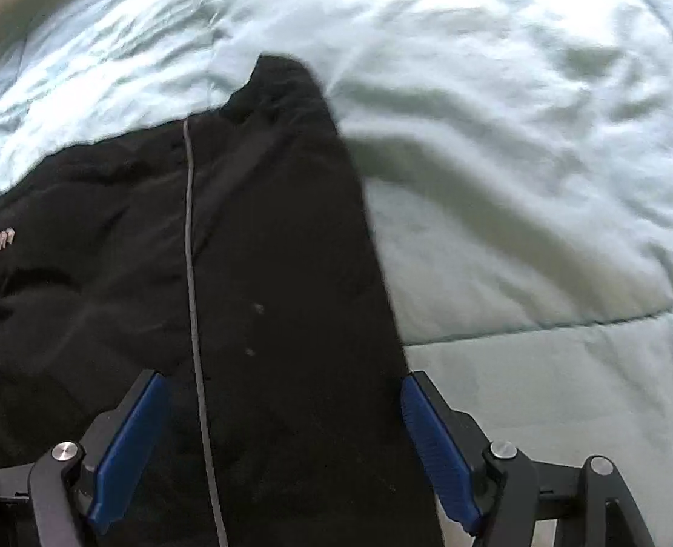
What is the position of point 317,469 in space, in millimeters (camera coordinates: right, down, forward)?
(-5, 70, 121)

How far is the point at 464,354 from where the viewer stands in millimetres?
160

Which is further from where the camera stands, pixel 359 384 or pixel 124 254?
pixel 124 254

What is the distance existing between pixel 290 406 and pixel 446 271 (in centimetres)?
9.4

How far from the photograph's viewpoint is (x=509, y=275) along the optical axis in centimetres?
16.0

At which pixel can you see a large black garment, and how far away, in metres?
(227, 309), 0.143 metres

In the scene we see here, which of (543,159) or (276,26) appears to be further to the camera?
(276,26)

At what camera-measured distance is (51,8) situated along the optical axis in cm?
35.6

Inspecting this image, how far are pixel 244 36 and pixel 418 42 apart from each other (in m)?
0.140

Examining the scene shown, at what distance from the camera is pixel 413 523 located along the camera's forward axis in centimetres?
11.4

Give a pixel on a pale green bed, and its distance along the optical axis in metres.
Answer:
(531, 85), 0.181 metres

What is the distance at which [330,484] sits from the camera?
0.119 metres

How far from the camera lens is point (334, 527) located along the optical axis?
0.113 m

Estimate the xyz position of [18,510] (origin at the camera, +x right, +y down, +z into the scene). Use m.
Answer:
(-0.067, 0.053, 0.046)

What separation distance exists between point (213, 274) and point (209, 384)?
0.152ft

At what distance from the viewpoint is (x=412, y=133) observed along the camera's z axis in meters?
0.188

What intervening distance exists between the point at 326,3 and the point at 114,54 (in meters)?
0.237

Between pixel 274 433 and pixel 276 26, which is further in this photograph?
pixel 276 26

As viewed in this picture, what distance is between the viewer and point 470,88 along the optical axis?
0.183 meters
